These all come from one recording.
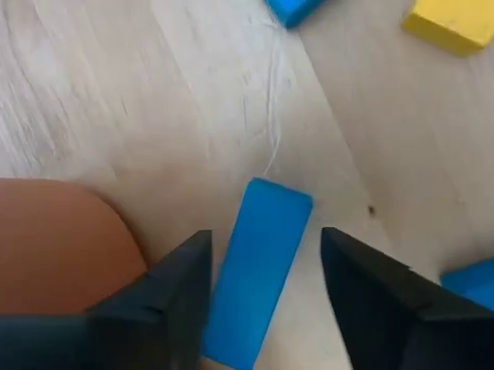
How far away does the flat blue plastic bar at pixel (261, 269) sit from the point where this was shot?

~0.122 metres

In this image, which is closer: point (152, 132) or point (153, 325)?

point (153, 325)

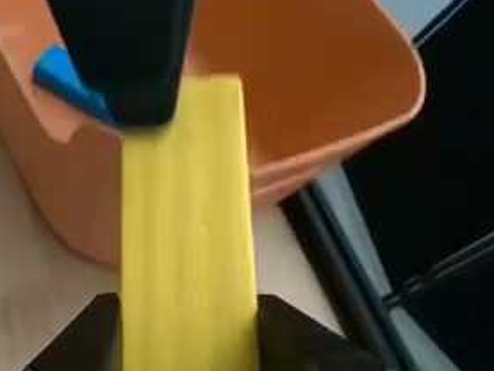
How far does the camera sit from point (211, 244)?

~0.104 metres

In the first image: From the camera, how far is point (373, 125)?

~0.121 metres

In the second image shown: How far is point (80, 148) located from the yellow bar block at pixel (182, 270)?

~0.126 metres

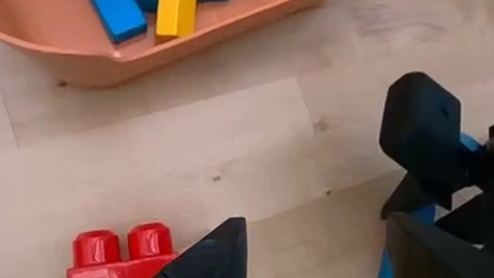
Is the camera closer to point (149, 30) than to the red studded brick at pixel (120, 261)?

no

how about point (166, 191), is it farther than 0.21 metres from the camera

yes

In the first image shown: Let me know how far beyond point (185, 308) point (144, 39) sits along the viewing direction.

~0.071 metres

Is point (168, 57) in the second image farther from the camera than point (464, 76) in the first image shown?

no

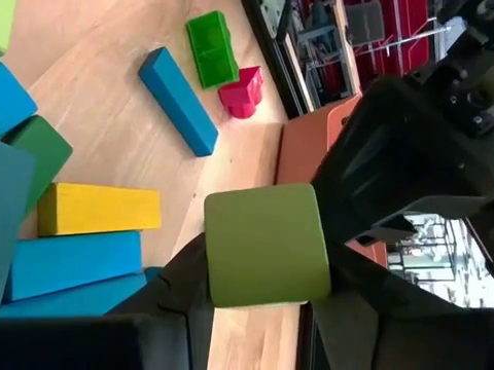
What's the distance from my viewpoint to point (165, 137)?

~0.255 metres

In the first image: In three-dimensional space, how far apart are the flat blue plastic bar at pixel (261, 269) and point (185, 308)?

~0.064 metres

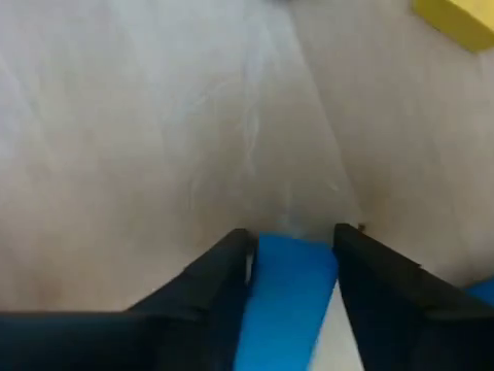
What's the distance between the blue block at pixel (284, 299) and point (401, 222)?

~0.043 metres

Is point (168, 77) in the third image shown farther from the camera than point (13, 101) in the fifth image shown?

yes

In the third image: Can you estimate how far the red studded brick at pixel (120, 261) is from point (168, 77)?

~0.126 metres

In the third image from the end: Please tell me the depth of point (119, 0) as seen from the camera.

~0.283 metres

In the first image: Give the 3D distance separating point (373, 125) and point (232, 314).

~0.087 metres

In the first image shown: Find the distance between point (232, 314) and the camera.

~0.127 metres

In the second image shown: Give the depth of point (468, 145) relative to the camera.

~1.380 metres

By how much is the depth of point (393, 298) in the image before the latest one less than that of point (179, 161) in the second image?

0.043 metres

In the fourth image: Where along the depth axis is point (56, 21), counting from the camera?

~0.176 metres

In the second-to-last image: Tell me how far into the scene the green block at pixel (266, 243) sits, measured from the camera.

~0.085 metres

